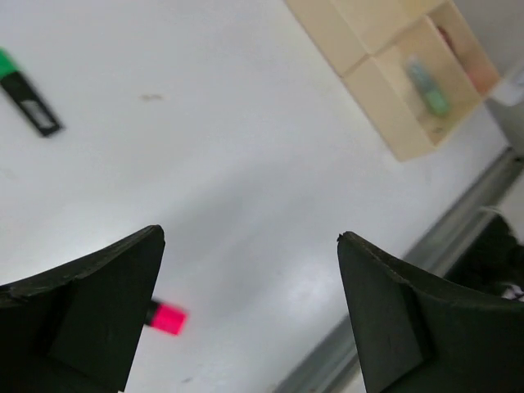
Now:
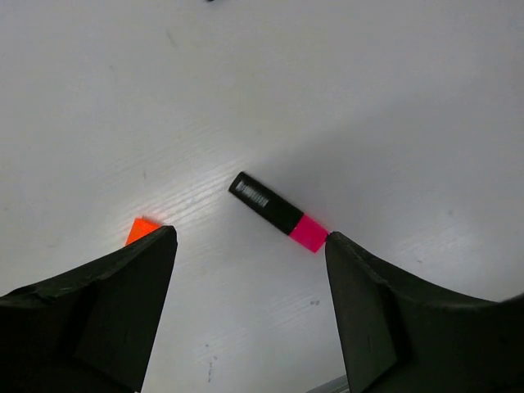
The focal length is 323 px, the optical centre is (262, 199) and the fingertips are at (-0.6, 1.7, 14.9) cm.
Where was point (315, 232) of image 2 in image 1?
[175, 318]
